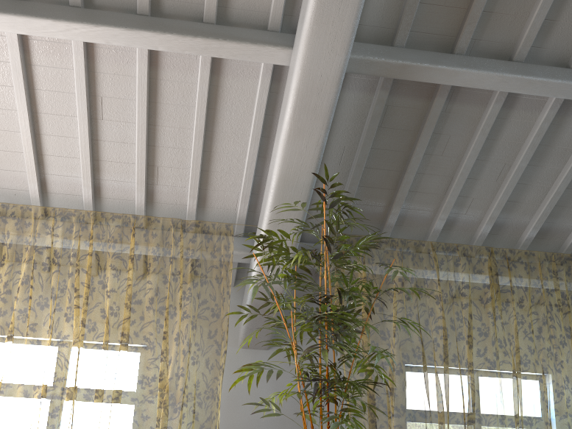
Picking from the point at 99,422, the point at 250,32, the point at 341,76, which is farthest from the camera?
the point at 99,422

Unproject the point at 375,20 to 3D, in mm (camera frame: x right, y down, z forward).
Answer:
(596, -1293, 4376)

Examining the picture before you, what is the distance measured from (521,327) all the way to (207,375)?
5443 mm

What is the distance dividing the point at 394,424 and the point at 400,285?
2330 mm

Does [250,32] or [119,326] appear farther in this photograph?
[119,326]

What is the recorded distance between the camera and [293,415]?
593 centimetres

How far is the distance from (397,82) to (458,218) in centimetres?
159

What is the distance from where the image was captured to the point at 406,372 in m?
10.7

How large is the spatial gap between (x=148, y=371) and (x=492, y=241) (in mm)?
7731

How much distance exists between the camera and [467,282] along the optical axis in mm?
10739

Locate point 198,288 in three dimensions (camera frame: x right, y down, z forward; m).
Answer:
(-1.62, 1.36, 12.02)

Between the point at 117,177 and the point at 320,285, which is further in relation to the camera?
the point at 117,177

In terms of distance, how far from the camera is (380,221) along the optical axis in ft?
18.8

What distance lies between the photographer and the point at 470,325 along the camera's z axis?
14629 millimetres

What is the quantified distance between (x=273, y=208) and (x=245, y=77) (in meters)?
0.96

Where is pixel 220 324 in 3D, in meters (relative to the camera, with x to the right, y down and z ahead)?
(-1.21, 2.04, 12.03)

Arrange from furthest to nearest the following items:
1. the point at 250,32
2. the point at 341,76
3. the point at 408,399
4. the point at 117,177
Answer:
the point at 408,399
the point at 117,177
the point at 250,32
the point at 341,76

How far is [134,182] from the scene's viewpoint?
530cm

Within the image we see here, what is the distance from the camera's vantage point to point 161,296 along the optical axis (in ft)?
41.1

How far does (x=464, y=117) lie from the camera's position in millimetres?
4974

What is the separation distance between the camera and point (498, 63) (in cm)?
450

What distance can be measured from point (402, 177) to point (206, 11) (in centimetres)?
211
